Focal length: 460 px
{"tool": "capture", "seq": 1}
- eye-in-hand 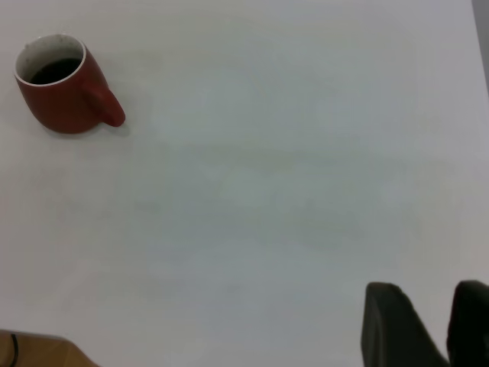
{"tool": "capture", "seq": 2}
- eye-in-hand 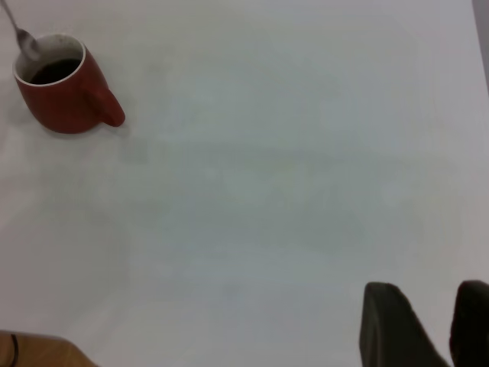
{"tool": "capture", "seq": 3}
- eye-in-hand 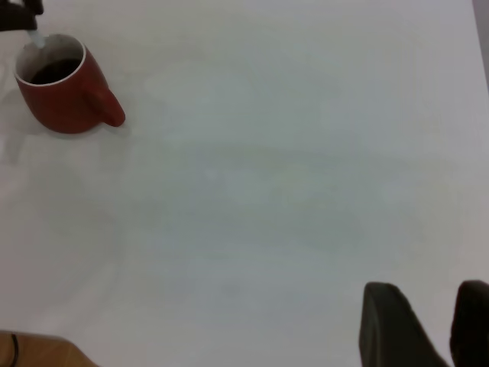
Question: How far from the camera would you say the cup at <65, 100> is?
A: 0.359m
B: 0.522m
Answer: B: 0.522m

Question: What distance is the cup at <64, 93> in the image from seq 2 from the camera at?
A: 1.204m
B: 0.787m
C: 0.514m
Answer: C: 0.514m

